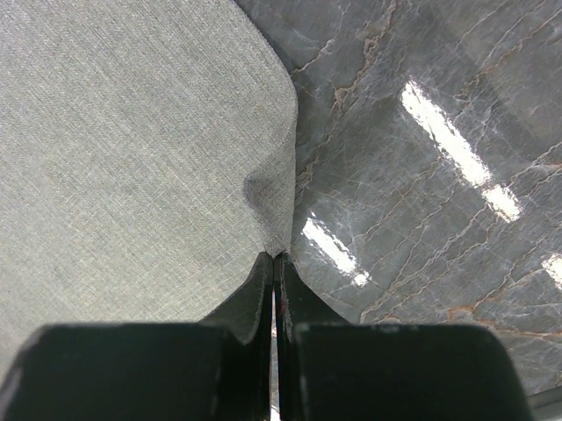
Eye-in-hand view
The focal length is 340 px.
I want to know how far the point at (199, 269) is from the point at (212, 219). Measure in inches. Somewhere around 1.6 inches.
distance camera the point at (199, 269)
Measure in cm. That's 22.2 centimetres.
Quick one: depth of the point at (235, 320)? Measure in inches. I'd say 3.1 inches.
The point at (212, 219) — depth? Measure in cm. That's 20.4 centimetres.
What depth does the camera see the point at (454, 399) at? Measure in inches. It's roughly 1.2 inches from the lens.
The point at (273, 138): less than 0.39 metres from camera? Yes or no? yes
